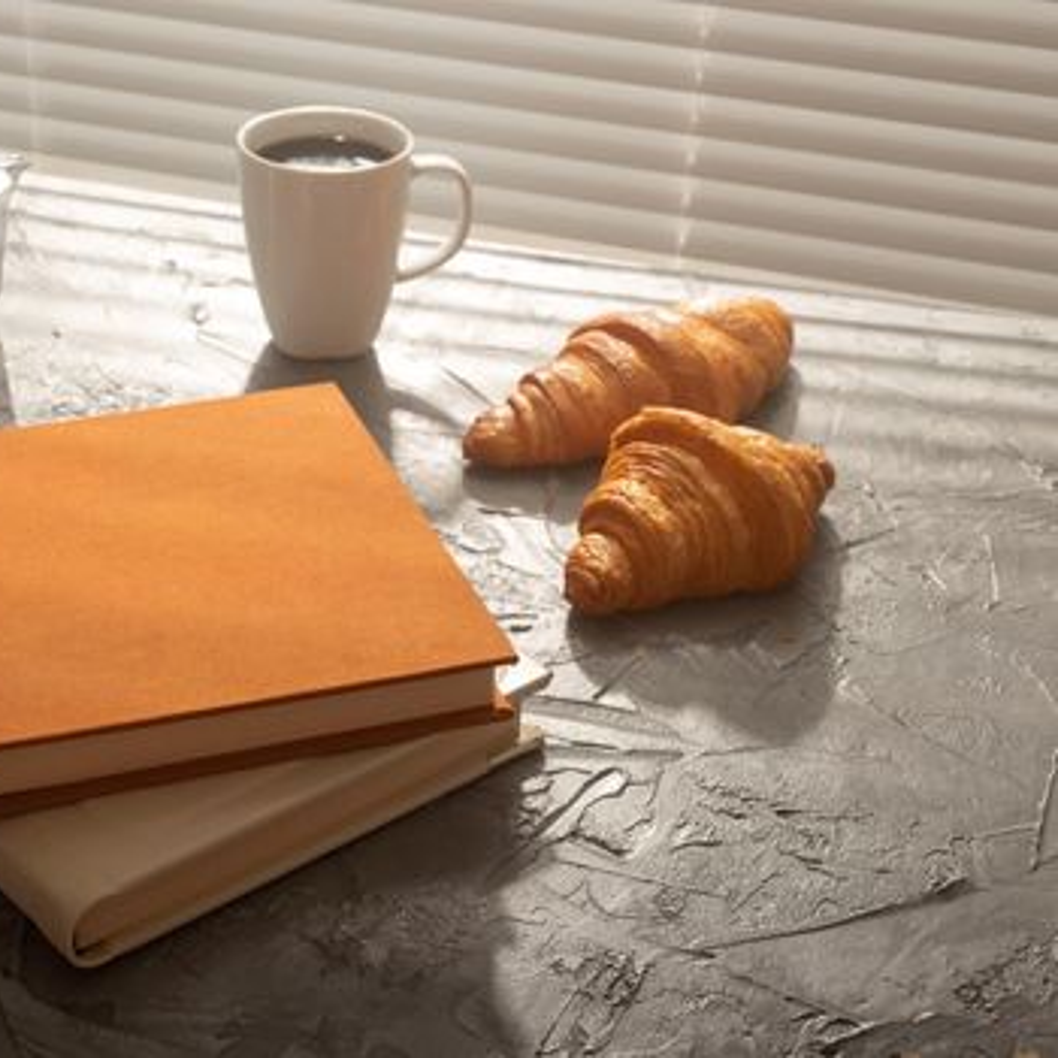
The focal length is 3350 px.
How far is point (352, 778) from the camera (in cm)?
112.6
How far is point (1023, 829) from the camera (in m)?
1.15
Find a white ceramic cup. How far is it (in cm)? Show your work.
Location: (334, 228)
Opposite edges: (318, 358), (346, 107)
Size in the image = √((346 − 318)² + (358 − 107)²) = 253 px
Real size ≈ 10.6 cm
Depth = focal length × real size / size in the image = 3350 × 10.6 / 253 = 140.4 cm
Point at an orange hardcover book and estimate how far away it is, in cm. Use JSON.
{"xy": [161, 597], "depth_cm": 116.7}
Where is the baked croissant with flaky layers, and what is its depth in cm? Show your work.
Location: (636, 379)
Opposite edges: (464, 442), (790, 321)
Size in the image = √((790 − 464)² + (442 − 321)²) = 348 px
Real size ≈ 14.0 cm
Depth = focal length × real size / size in the image = 3350 × 14.0 / 348 = 134.8 cm
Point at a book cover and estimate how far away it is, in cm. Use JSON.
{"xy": [149, 826], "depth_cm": 110.1}
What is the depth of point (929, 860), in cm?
113.6
